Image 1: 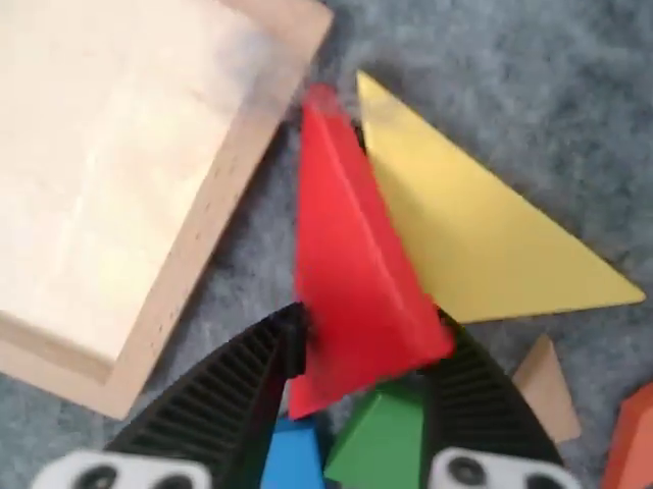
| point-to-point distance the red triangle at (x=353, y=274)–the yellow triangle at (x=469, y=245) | 36 millimetres |
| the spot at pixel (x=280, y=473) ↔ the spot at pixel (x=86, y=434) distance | 62 millimetres |
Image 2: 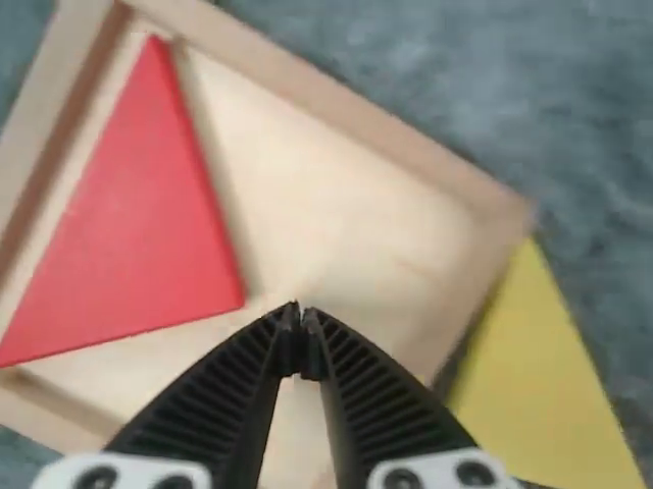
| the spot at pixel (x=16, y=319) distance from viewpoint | 124 millimetres |
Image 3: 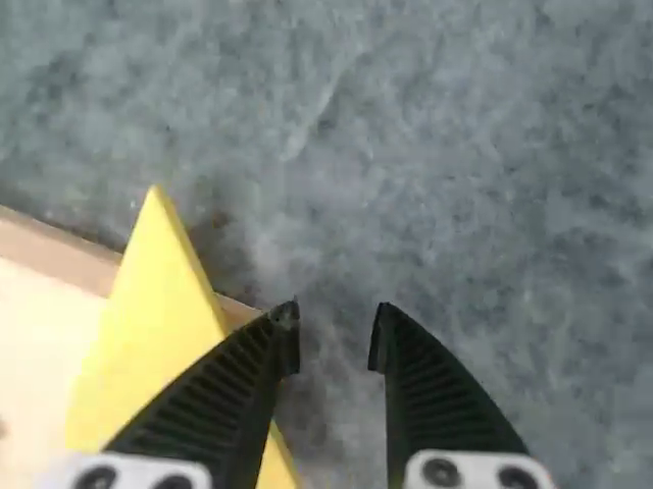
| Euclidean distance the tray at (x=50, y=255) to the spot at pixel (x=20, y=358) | 32 millimetres |
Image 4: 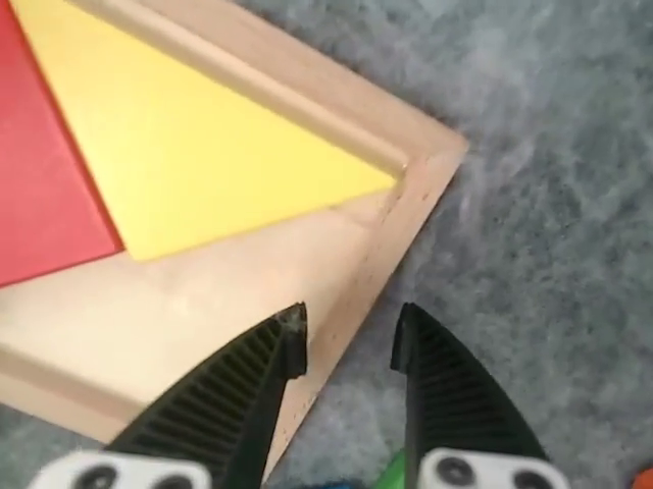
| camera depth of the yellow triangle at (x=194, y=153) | 112 millimetres |
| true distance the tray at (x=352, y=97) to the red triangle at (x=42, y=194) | 78 millimetres |
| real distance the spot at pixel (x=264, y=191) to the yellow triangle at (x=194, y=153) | 19 millimetres |
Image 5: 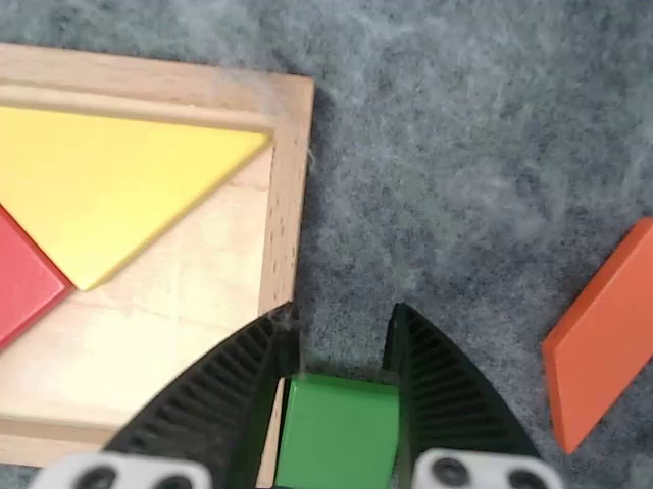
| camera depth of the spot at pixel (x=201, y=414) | 87 millimetres |
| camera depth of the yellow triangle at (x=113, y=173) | 129 millimetres |
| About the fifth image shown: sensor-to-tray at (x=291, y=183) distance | 130 millimetres |
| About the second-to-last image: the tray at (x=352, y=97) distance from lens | 109 millimetres |
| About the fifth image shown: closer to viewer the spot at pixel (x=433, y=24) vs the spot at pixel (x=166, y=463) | the spot at pixel (x=166, y=463) |
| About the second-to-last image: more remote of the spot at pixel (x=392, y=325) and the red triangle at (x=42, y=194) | the spot at pixel (x=392, y=325) |
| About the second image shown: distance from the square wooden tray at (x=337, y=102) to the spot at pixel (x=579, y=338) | 94 millimetres |
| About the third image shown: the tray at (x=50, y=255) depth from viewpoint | 120 millimetres |
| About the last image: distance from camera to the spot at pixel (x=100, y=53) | 133 millimetres |
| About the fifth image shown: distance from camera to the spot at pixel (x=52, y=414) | 148 millimetres |
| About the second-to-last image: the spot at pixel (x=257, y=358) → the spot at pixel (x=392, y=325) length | 47 millimetres |
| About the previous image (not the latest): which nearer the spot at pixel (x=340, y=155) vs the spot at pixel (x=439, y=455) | the spot at pixel (x=439, y=455) |
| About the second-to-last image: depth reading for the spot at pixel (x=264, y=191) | 115 millimetres |
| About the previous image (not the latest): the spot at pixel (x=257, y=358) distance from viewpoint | 104 millimetres |
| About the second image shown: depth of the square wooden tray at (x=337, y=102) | 117 millimetres |
